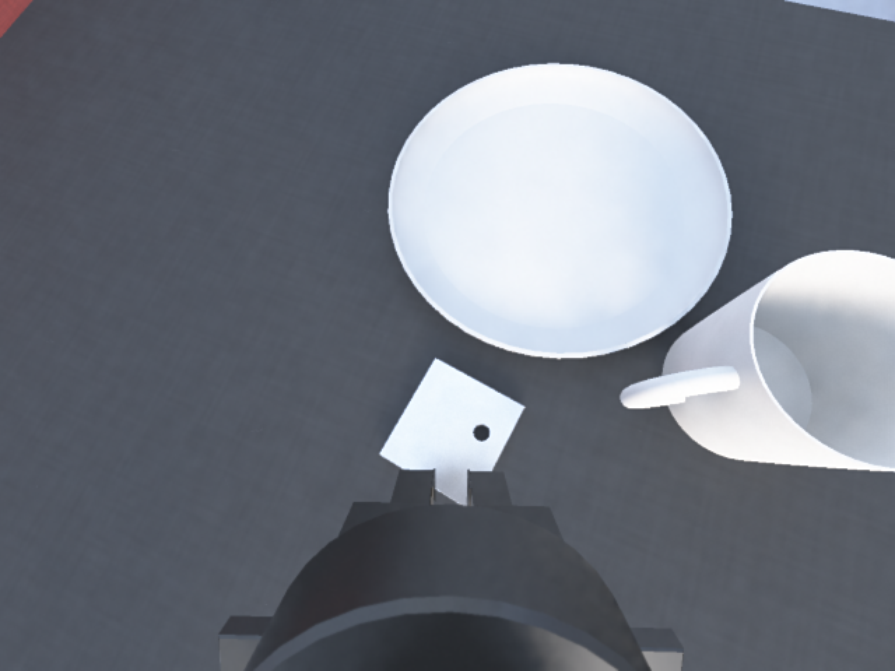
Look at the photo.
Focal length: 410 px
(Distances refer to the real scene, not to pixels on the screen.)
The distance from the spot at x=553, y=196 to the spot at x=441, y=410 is 157 mm.
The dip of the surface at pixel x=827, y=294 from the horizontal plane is 88°.
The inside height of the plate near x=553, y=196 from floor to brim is 13 mm.
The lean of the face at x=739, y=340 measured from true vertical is 1°.
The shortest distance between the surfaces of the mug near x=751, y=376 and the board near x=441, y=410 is 50 mm.
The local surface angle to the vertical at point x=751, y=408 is 1°.
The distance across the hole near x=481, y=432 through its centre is 10 mm.
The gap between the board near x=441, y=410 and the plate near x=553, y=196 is 21 mm.
